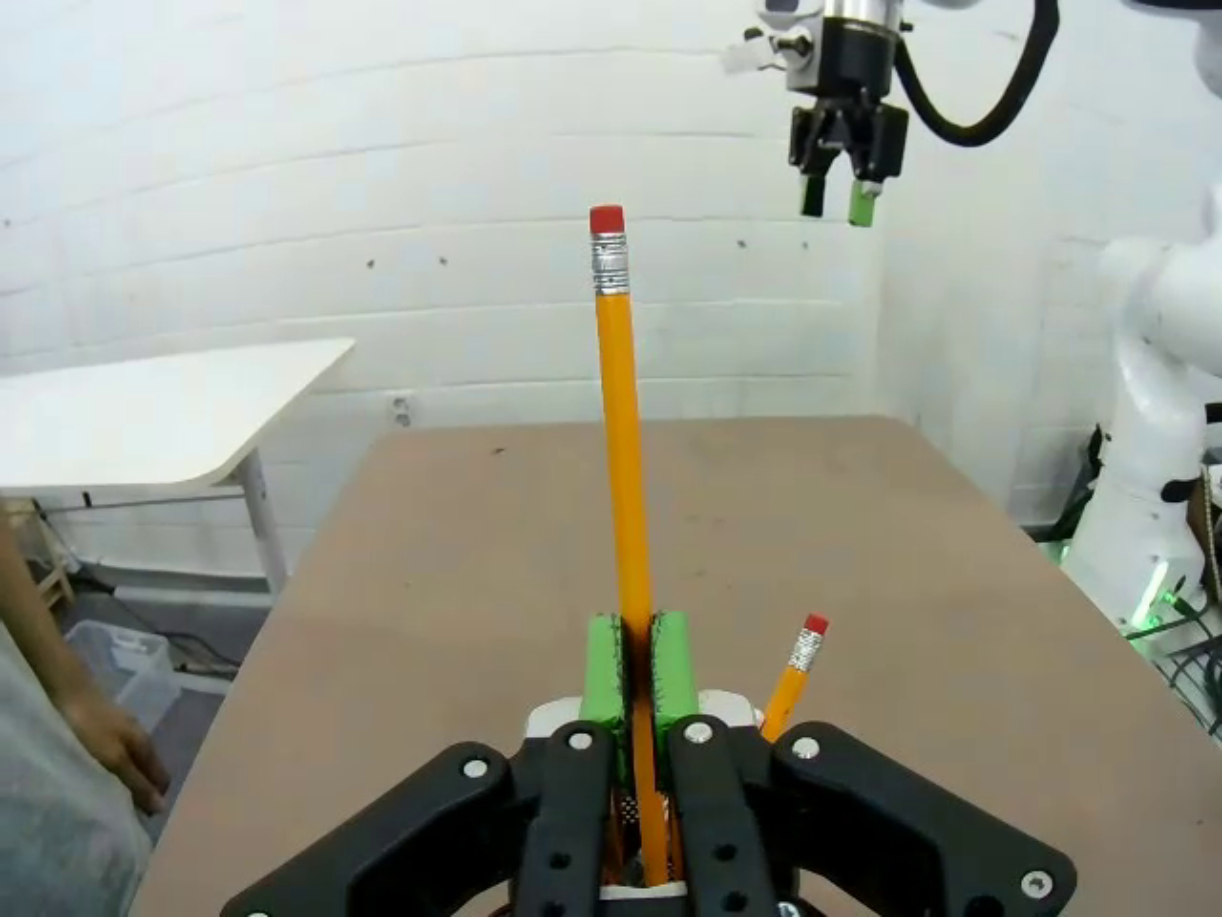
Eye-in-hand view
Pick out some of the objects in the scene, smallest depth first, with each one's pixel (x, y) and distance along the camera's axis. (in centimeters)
white table: [180, 423]; 78.5 cm
clear plastic bin: [132, 667]; 147.1 cm

